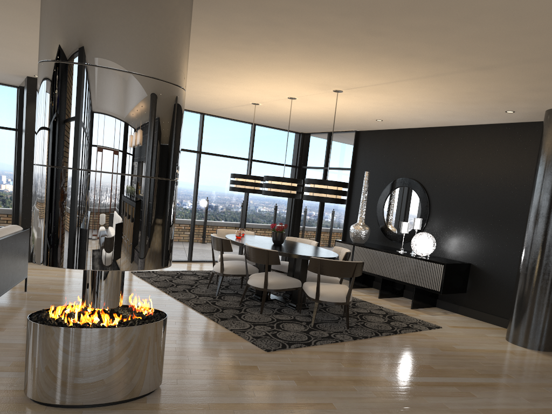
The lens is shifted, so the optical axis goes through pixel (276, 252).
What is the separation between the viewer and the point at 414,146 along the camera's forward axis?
7.66 meters

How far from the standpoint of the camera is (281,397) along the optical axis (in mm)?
3483

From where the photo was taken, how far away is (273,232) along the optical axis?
21.3 feet

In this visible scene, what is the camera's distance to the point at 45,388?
9.65 feet

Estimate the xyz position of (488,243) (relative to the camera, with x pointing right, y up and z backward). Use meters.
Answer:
(2.96, 0.12, -6.63)

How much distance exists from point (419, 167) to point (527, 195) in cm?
180

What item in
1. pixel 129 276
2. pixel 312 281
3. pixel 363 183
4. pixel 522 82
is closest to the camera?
pixel 522 82

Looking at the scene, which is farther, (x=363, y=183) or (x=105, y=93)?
(x=363, y=183)

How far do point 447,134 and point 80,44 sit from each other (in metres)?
5.85

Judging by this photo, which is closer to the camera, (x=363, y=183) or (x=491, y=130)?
(x=491, y=130)

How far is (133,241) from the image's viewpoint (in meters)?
2.96

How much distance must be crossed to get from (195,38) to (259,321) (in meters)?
2.96

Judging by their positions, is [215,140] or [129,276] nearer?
[129,276]

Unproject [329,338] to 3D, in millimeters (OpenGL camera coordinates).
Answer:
(558, -906, -5001)

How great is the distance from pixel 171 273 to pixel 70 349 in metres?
4.68

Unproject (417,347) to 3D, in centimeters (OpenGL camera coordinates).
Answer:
(151, -102, -507)

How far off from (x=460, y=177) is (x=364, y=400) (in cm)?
455

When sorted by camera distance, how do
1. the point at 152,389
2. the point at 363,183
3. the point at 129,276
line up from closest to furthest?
1. the point at 152,389
2. the point at 129,276
3. the point at 363,183

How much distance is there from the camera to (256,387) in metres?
3.61

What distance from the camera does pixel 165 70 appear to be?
9.59 feet

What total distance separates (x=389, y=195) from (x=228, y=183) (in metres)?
3.06

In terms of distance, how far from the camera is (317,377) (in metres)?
3.94

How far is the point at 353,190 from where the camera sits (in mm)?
8763
